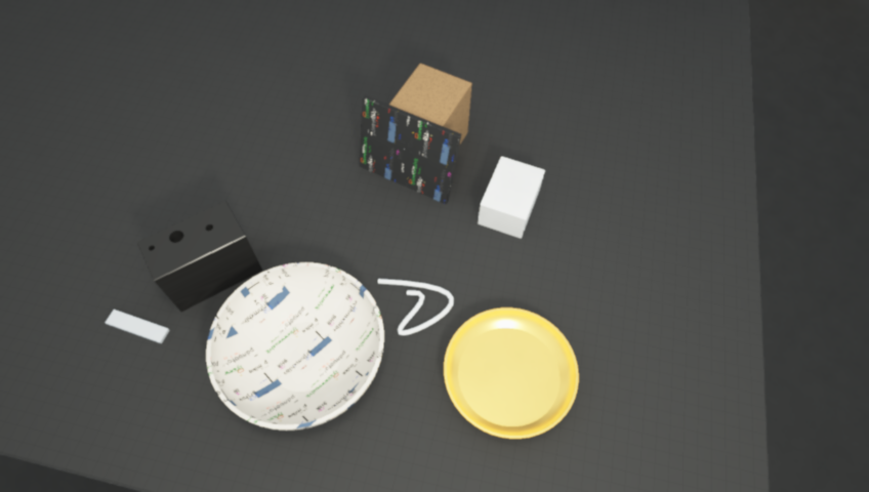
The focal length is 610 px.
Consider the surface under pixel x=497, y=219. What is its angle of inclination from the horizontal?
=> ~90°
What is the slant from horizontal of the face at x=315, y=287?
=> ~43°
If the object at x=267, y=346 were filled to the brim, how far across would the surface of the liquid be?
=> ~0.169 meters
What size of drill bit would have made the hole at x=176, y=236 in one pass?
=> ~0.015 meters
